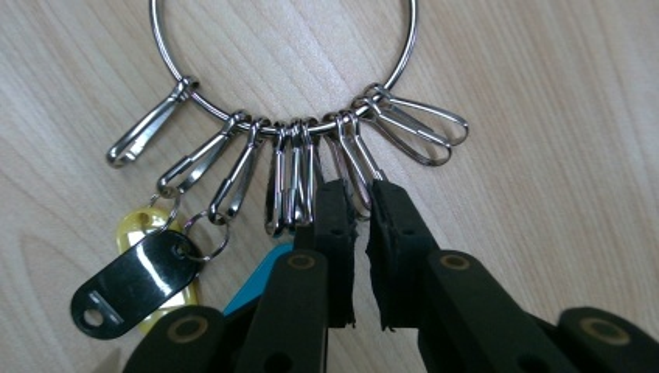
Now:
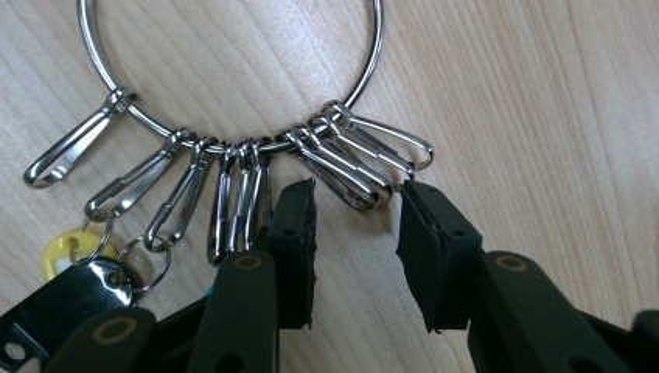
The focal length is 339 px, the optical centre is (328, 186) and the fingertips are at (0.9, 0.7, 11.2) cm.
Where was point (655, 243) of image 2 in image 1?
out of view
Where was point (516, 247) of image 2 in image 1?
[550, 220]
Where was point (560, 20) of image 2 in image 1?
[582, 4]
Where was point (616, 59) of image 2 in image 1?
[638, 37]
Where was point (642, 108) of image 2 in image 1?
out of view
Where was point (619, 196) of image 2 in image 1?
[649, 170]
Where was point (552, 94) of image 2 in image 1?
[578, 72]
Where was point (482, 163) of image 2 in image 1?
[513, 140]
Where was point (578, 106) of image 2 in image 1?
[605, 83]
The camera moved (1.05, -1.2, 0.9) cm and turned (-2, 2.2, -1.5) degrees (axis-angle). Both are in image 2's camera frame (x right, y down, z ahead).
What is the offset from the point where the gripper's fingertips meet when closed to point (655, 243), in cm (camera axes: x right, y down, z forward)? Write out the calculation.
Match in image 1: out of view, so can't triangulate
Depth ≈ 13.4 cm
Right of the camera = (x - centre x) · depth / focal length = (655 - 328) · 13.4 / 339 = 12.9 cm
Down from the camera = (y - centre y) · depth / focal length = (243 - 186) · 13.4 / 339 = 2.3 cm
Offset = (right, down, depth) - fingertips = (12.9, 2.3, 13.4) - (0.9, 0.7, 11.2) = (12.0, 1.6, 2.2) cm
Would the fingertips close on that exact spot? no
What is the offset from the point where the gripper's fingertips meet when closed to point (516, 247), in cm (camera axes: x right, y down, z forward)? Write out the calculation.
Match in image 1: (550, 220)
Lens distortion: small
Corrected for the turn = (550, 220) rotated by (2, -2.2, 1.5) degrees = (530, 213)
Parallax in y = 213 - 247 = -34 px
Pixels from centre = 213 - 186 = 27 px
Depth = (focal length · move down - pixels from centre · move ahead) / parallax = (339 · (-1.2) - 27 · 0.9) / (-34) = (-406.8 - 24.3) / (-34) = -431.1 / (-34) = 12.7 cm
Right of the camera = (x - centre x) · depth / focal length = (516 - 328) · 12.7 / 339 = 7.0 cm
Down from the camera = (y - centre y) · depth / focal length = (247 - 186) · 12.7 / 339 = 2.3 cm
Offset = (right, down, depth) - fingertips = (7.0, 2.3, 12.7) - (0.9, 0.7, 11.2) = (6.1, 1.6, 1.5) cm
Would the fingertips close on that exact spot? no
